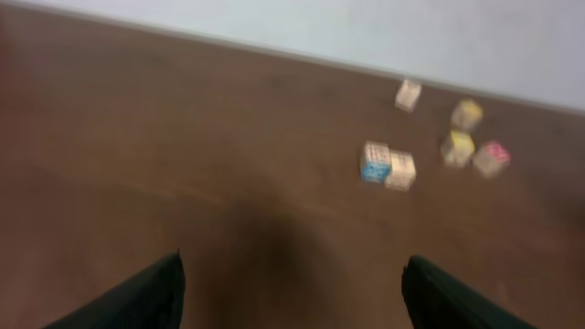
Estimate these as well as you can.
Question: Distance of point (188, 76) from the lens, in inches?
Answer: 18.2 in

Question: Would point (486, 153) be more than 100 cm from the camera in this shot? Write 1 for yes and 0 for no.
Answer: 0

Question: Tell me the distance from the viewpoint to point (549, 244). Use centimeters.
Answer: 36.4 cm

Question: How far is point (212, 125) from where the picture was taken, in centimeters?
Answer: 39.9 cm

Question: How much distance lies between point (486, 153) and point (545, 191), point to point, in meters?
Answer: 0.106 m

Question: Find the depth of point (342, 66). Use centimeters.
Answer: 56.0 cm

